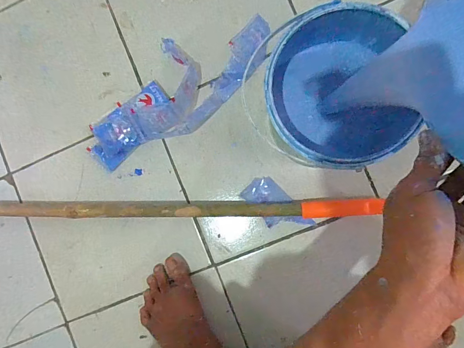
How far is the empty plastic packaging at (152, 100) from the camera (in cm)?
54.7
